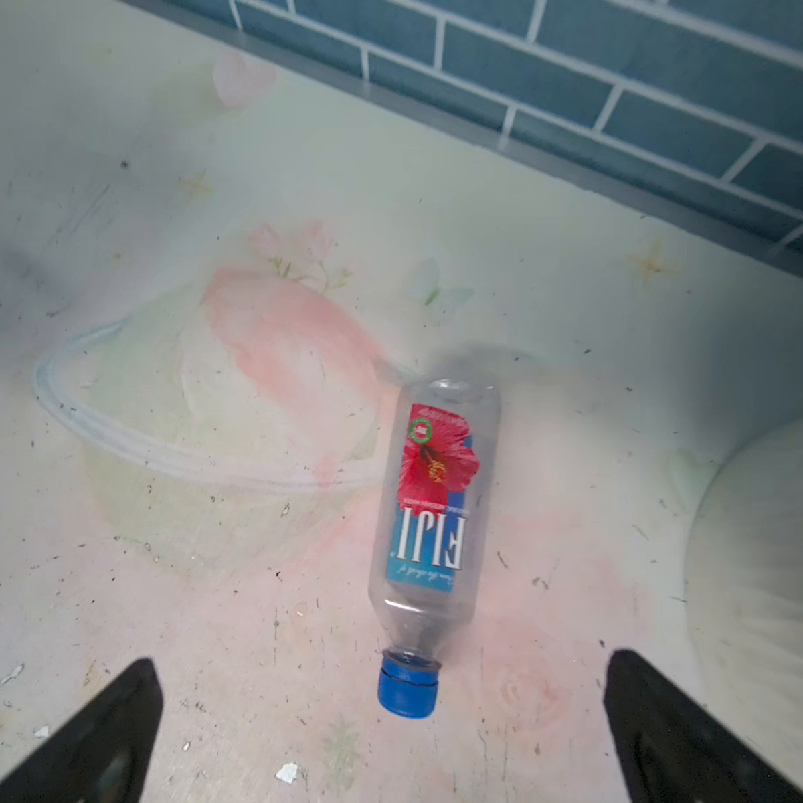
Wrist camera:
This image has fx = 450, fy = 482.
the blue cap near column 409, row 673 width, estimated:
2.9 cm
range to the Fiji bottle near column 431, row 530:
24.3 cm
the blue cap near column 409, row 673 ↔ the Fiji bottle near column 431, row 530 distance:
6.6 cm
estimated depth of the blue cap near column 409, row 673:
22.6 cm
